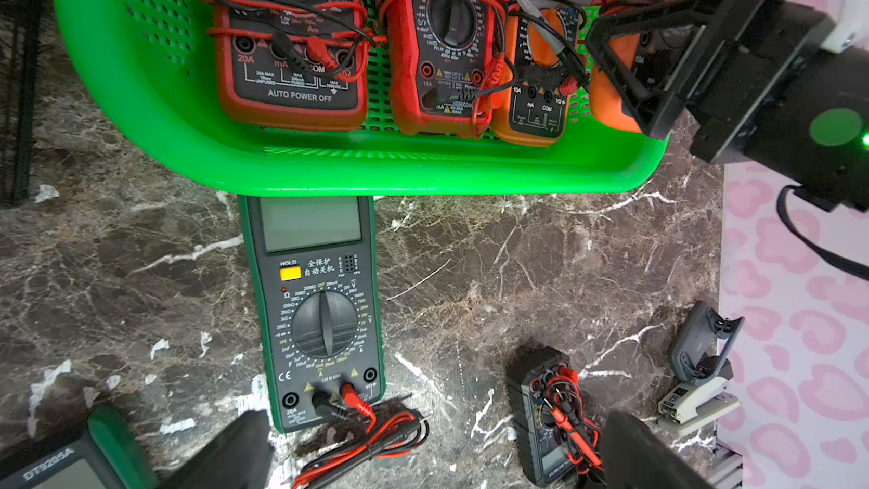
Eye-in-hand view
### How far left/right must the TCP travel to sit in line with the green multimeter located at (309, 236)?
0.085 m to the left to line up with the green multimeter located at (309, 236).

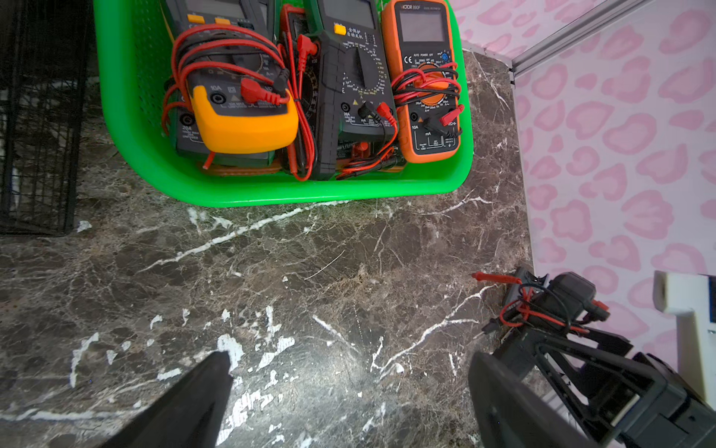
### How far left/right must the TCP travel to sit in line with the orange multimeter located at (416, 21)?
0.077 m to the right to line up with the orange multimeter located at (416, 21).

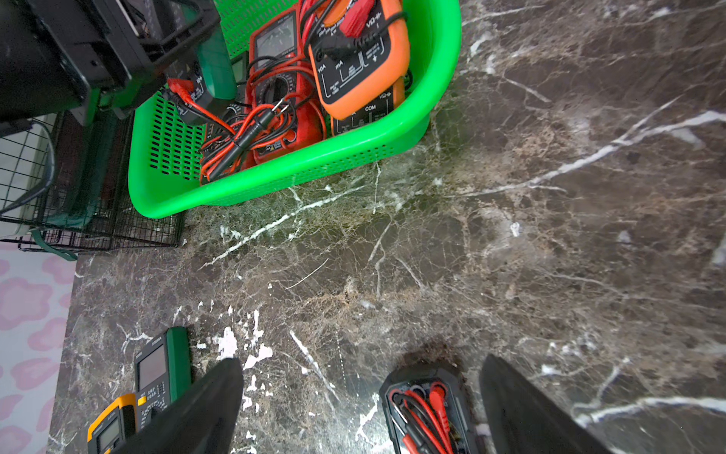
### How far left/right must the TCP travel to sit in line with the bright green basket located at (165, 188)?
0.241 m to the left to line up with the bright green basket located at (165, 188).

